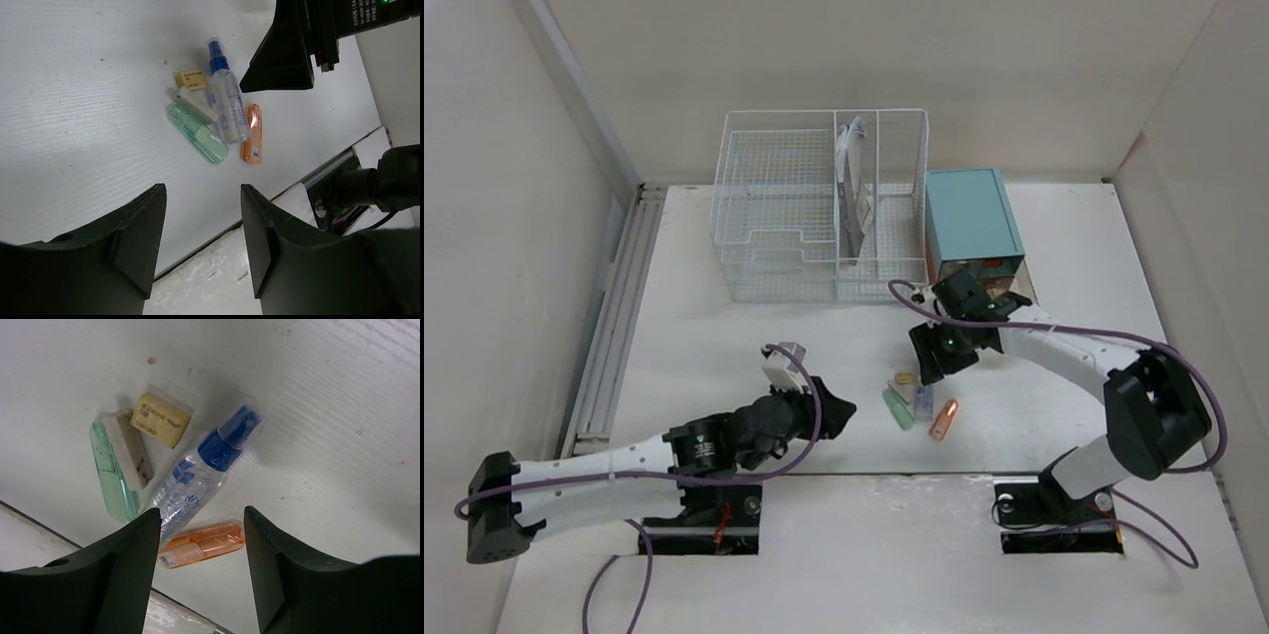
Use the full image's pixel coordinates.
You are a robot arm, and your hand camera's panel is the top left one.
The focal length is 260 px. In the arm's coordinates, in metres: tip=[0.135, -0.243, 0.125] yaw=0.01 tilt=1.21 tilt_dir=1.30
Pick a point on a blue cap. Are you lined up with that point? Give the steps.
Blue cap: pixel (218, 63)
Spot straight below the gripper: (130, 201)
Gap right in the picture ≈ 0.088 m
Gap up in the picture ≈ 0.167 m
Picture right, in the arm's axes = (cos(yaw), sin(yaw)) = (cos(0.01), sin(0.01)) = (1.000, 0.010)
Picture up, in the arm's axes = (-sin(yaw), cos(yaw)) = (-0.010, 1.000)
Move = gap right × picture right + gap up × picture up = 0.088 × (1.000, 0.010) + 0.167 × (-0.010, 1.000) = (0.086, 0.168) m
Target = tip + move = (0.135, -0.243) + (0.086, 0.168) = (0.221, -0.075) m
Distance to move = √(0.086² + 0.168²) = 0.189 m
Lined up (within 0.02 m)? 0.189 ≥ 0.02, so no
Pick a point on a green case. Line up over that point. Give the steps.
Green case: pixel (197, 133)
Spot straight below the gripper: (130, 201)
Gap right in the picture ≈ 0.066 m
Gap up in the picture ≈ 0.077 m
Picture right, in the arm's axes = (cos(yaw), sin(yaw)) = (cos(0.01), sin(0.01)) = (1.000, 0.010)
Picture up, in the arm's axes = (-sin(yaw), cos(yaw)) = (-0.010, 1.000)
Move = gap right × picture right + gap up × picture up = 0.066 × (1.000, 0.010) + 0.077 × (-0.010, 1.000) = (0.065, 0.078) m
Target = tip + move = (0.135, -0.243) + (0.065, 0.078) = (0.200, -0.165) m
Distance to move = √(0.065² + 0.078²) = 0.102 m
Already lined up (within 0.02 m)? 0.102 ≥ 0.02, so no
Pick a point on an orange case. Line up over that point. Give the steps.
Orange case: pixel (252, 133)
Spot straight below the gripper: (130, 201)
Gap right in the picture ≈ 0.155 m
Gap up in the picture ≈ 0.095 m
Picture right, in the arm's axes = (cos(yaw), sin(yaw)) = (cos(0.01), sin(0.01)) = (1.000, 0.010)
Picture up, in the arm's axes = (-sin(yaw), cos(yaw)) = (-0.010, 1.000)
Move = gap right × picture right + gap up × picture up = 0.155 × (1.000, 0.010) + 0.095 × (-0.010, 1.000) = (0.154, 0.097) m
Target = tip + move = (0.135, -0.243) + (0.154, 0.097) = (0.289, -0.146) m
Distance to move = √(0.154² + 0.097²) = 0.182 m
Already lined up (within 0.02 m)? 0.182 ≥ 0.02, so no
